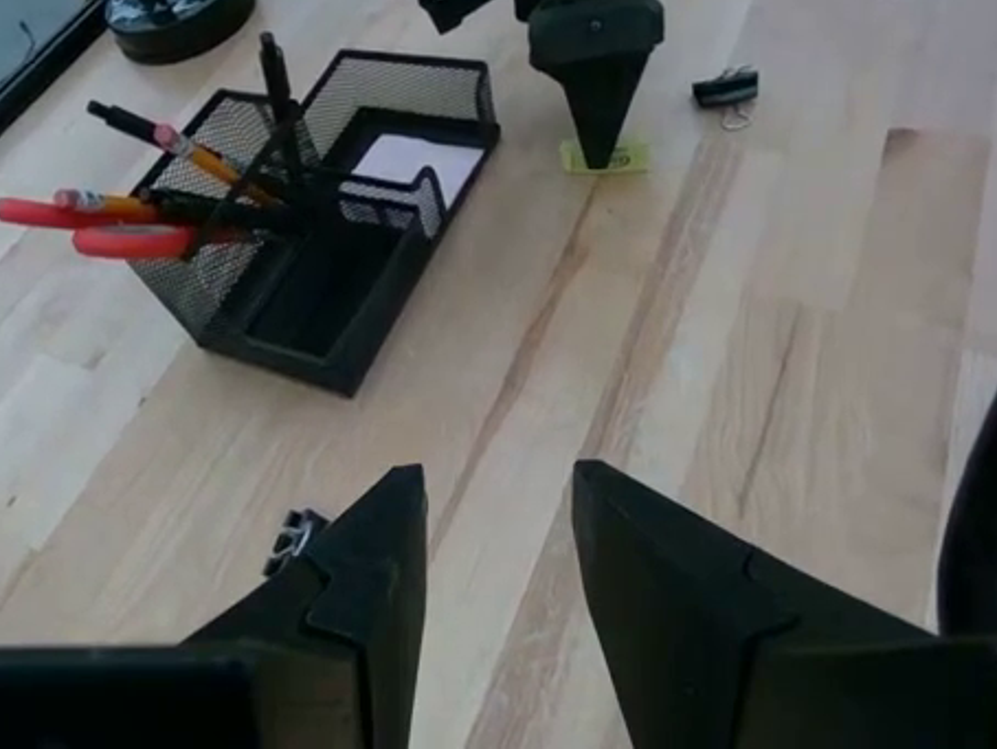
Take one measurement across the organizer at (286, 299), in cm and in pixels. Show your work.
Actual size ≈ 13.9 cm
Opposite edges: (193, 121), (428, 254)
Size in pixels = sqrt((428 - 193)^2 + (254 - 121)^2) = 270 px
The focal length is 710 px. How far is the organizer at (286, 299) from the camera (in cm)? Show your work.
Depth = focal length * actual size / size in pixels = 710 * 13.9 / 270 = 36.6 cm
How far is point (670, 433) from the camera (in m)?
0.320
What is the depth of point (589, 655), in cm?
27.8
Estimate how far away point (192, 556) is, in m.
0.340
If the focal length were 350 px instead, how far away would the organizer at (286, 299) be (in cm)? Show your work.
Depth = focal length * actual size / size in pixels = 350 * 13.9 / 270 = 18.0 cm
